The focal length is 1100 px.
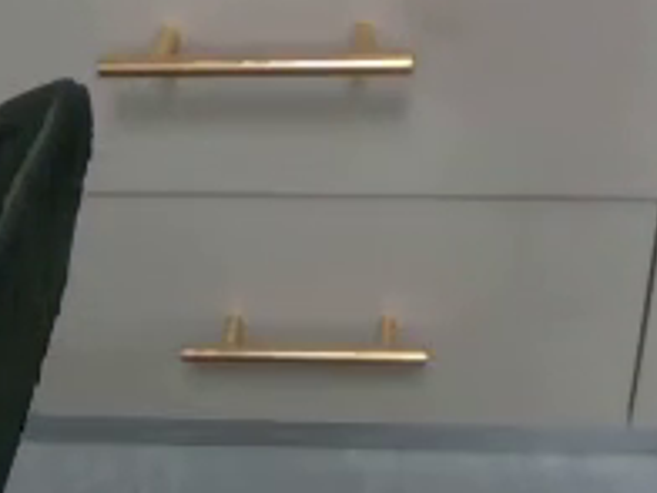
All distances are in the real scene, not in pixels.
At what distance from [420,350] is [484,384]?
85 millimetres

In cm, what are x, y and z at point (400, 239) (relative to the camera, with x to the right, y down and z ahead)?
(4.5, -0.5, 67.5)

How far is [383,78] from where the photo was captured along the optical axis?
578 mm

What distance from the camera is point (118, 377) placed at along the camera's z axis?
825 mm

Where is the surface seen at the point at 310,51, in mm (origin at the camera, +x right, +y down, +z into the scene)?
(-9, -101, 569)

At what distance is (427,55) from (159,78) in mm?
145

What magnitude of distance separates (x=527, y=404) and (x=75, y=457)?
34.6 cm

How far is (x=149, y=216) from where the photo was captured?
0.682 m

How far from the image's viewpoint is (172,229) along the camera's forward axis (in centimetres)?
69.1

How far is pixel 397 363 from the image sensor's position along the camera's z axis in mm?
773

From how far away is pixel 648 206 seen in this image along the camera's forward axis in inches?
24.75

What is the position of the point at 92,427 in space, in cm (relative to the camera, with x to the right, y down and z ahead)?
(-18.0, 13.8, 88.9)

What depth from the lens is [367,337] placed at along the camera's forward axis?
754mm

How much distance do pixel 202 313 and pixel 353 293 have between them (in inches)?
4.17

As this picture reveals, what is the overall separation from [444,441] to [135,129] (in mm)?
364

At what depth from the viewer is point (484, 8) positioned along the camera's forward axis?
535mm

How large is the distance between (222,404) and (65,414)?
0.408 ft

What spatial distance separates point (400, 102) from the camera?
1.934 ft
